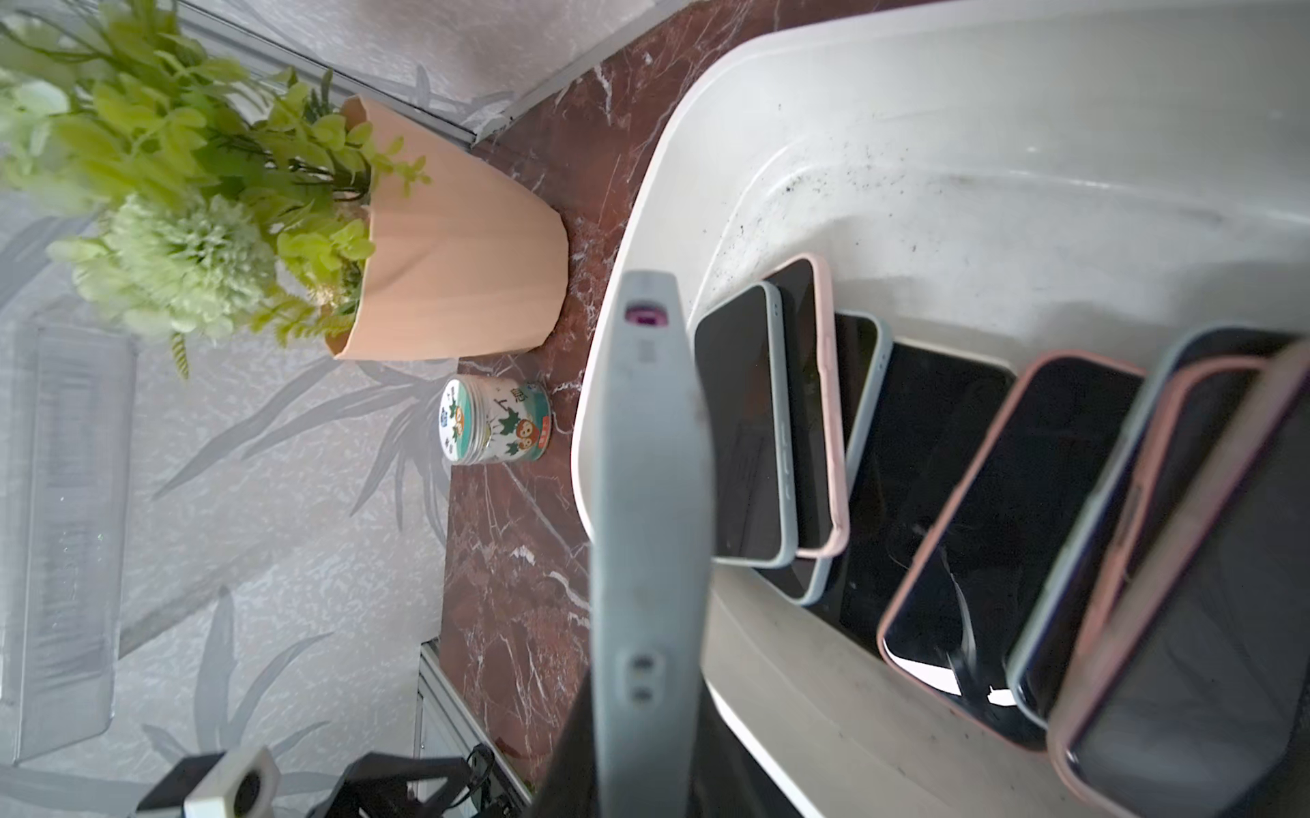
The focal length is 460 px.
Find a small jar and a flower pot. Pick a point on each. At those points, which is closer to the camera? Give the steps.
Small jar: pixel (493, 418), depth ~ 43.6 cm
Flower pot: pixel (466, 270), depth ~ 37.2 cm
Depths: 37.2 < 43.6
Answer: flower pot
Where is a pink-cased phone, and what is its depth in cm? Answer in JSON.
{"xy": [1134, 606], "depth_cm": 14.8}
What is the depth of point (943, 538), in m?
0.202
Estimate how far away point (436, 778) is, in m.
0.310
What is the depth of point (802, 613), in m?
0.272
